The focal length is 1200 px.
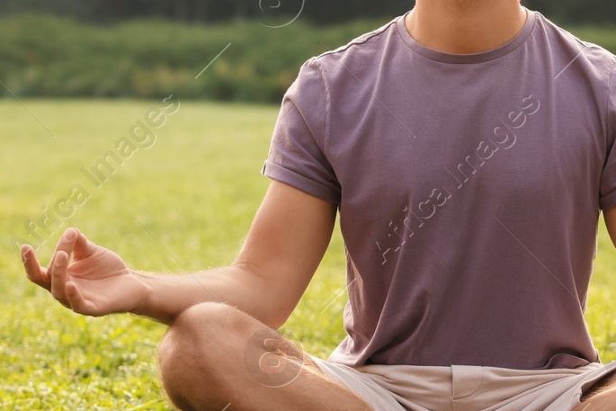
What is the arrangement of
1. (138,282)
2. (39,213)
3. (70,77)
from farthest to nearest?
1. (70,77)
2. (39,213)
3. (138,282)

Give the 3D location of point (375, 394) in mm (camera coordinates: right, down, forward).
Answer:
(169, 470, 2996)

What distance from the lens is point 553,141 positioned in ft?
9.79

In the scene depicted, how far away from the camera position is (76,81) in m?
27.9

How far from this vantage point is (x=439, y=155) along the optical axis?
119 inches

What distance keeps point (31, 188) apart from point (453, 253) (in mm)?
9439

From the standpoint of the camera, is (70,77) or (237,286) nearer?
(237,286)

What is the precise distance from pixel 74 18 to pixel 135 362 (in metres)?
32.1

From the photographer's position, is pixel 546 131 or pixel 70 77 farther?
pixel 70 77

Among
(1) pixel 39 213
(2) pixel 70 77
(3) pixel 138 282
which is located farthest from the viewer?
(2) pixel 70 77

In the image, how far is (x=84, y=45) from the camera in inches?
1193

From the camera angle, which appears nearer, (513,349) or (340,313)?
(513,349)

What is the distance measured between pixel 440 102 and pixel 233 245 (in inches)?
204

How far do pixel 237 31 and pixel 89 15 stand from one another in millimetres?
10549

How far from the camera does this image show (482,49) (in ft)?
10.3

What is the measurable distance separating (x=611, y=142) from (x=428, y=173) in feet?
1.62

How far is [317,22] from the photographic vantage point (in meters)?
40.9

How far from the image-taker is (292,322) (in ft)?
18.7

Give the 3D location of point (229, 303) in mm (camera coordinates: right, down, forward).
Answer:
(-190, 242, 3015)

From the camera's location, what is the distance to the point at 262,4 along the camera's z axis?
41.1 m

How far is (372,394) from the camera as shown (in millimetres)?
2989

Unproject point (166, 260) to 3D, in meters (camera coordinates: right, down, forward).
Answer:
(-0.86, 0.34, 7.55)

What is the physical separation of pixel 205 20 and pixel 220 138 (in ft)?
83.5
